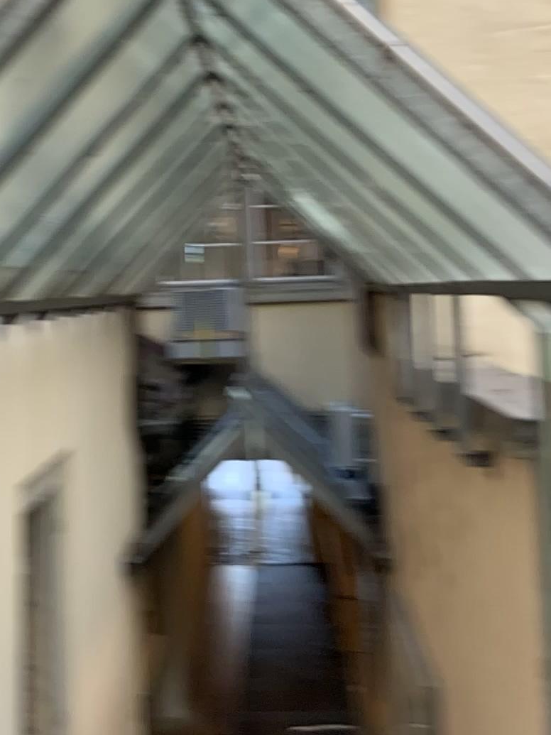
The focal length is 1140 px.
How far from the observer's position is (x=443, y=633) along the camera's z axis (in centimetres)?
444

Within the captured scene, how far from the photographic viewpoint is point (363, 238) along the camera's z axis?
3.73m

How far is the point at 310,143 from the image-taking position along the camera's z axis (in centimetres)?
323

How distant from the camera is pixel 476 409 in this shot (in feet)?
12.3

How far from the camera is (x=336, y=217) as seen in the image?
147 inches

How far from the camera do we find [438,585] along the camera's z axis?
4.54m

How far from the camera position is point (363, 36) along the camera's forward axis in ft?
6.56

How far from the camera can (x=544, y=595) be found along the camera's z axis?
306cm

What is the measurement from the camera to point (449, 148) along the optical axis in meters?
2.03
